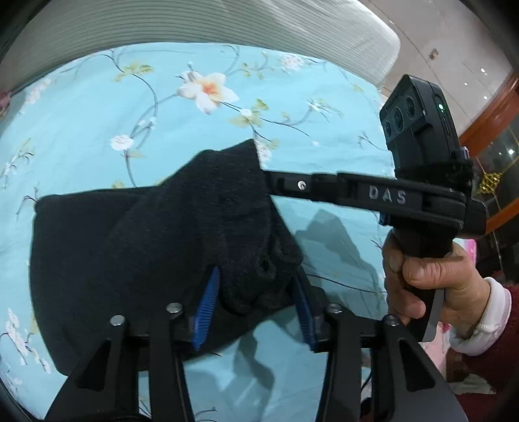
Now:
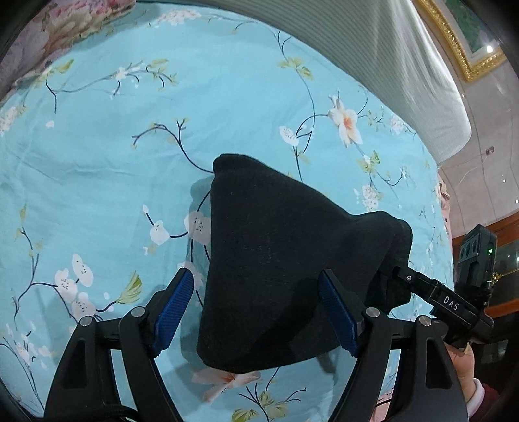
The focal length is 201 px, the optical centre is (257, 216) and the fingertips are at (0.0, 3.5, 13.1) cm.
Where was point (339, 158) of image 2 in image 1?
[197, 129]
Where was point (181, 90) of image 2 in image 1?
[36, 159]
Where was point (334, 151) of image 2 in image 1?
[188, 125]
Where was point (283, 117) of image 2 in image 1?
[117, 127]
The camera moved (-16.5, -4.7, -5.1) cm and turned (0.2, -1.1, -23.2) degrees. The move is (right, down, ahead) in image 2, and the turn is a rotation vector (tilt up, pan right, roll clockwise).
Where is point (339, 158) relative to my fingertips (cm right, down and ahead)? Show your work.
Match in image 1: (197, 129)
Lens distortion: too large to triangulate
Estimated depth ≈ 27.4 cm
Right of the camera ≈ 12.4 cm
Down from the camera ≈ -8.8 cm
From the fingertips = (right, down, depth) - fingertips = (12.4, -8.8, 27.4) - (0.0, 3.5, 13.1) = (12.4, -12.3, 14.3) cm
Is that point where the fingertips would close? no
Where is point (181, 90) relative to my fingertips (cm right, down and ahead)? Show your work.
Match in image 1: (36, 159)
Lens distortion: too large to triangulate
Estimated depth ≈ 19.6 cm
Right of the camera ≈ -9.3 cm
Down from the camera ≈ -15.4 cm
From the fingertips = (right, down, depth) - fingertips = (-9.3, -15.4, 19.6) - (0.0, 3.5, 13.1) = (-9.3, -18.9, 6.5) cm
Is that point where the fingertips would close? no
